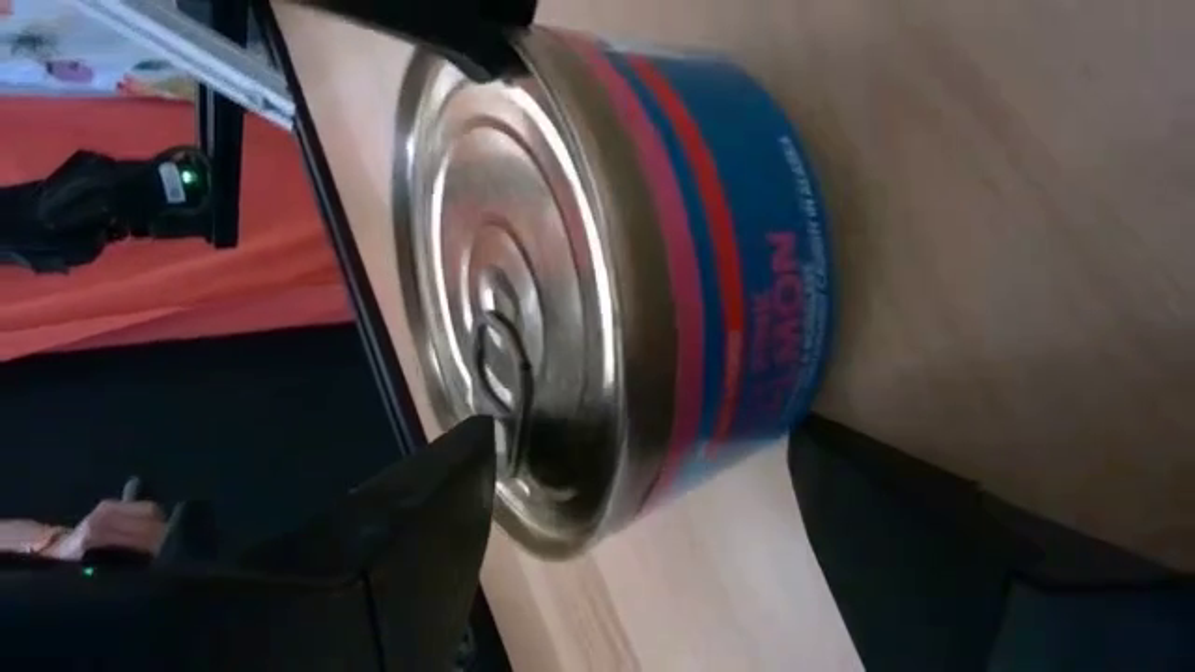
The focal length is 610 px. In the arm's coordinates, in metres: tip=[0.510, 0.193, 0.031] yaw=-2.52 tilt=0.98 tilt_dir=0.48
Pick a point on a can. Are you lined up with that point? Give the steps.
Can: pixel (635, 280)
Spot straight below the gripper: (650, 438)
Offset right in the picture ≈ 0.018 m (measured in the arm's xy plane; from this camera angle, the point appears left of the landing spot)
Offset up in the picture ≈ 0.032 m
Picture right, in the arm's axes = (cos(yaw), sin(yaw)) = (cos(-2.52), sin(-2.52)) = (-0.813, -0.582)
Picture up, in the arm's axes = (-sin(yaw), cos(yaw)) = (0.582, -0.813)
Move = offset right · picture right + offset up · picture up = 0.018 · (-0.813, -0.582) + 0.032 · (0.582, -0.813) = (0.004, -0.036) m
Goal = tip + move = (0.510, 0.193) + (0.004, -0.036) = (0.514, 0.157) m
Distance to move = √(0.004² + (-0.036)²) = 0.036 m
Lined up (within 0.02 m)? 0.036 ≥ 0.02, so no
